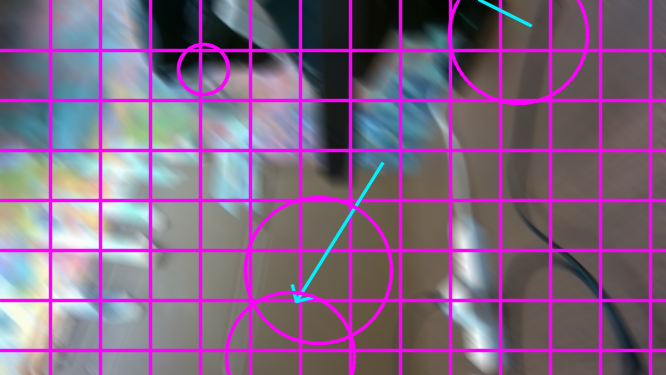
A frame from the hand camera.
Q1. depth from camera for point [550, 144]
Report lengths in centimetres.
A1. 37.4 centimeters.

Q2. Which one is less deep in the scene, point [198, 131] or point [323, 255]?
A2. Point [323, 255].

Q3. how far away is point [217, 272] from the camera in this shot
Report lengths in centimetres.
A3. 89.2 centimeters.

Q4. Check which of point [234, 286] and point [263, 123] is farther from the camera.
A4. Point [263, 123].

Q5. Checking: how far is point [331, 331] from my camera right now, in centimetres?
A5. 82.9 centimeters.

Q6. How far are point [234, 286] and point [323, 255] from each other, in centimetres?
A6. 24.4 centimeters.

